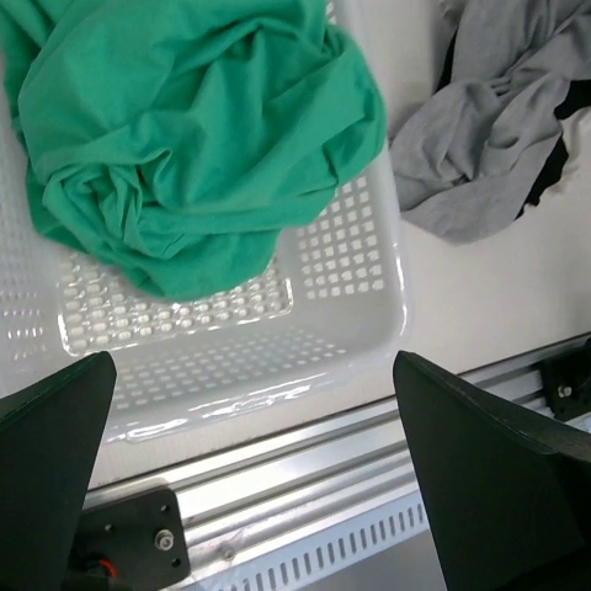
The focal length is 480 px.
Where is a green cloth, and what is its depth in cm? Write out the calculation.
Location: (187, 128)
Edges: (26, 150), (379, 150)
Size in the image = 379 − 26 = 353 px
True size ≈ 21.8 cm
Distance from the camera = focal length × true size / size in the image = 480 × 21.8 / 353 = 29.6 cm
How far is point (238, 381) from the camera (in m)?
0.288
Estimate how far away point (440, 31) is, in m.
0.493
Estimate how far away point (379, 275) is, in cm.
33.8
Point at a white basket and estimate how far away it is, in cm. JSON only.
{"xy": [324, 317], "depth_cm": 37.9}
